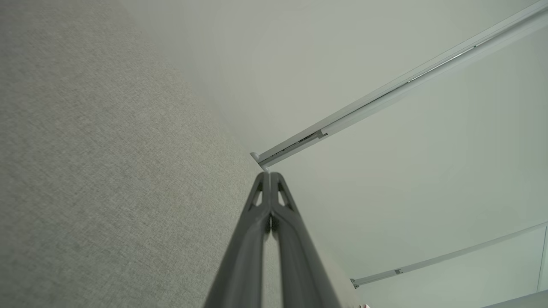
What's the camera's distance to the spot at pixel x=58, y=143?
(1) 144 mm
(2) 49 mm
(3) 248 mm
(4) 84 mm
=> 1
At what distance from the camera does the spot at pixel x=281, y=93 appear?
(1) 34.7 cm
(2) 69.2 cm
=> 2
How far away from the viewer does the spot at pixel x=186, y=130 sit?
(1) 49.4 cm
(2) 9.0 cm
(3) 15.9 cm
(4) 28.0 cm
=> 4
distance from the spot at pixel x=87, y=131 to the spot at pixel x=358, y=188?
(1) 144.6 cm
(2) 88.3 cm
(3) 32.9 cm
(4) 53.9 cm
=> 2
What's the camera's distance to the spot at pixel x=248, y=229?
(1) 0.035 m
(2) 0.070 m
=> 2
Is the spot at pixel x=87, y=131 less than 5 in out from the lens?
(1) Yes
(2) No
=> 2
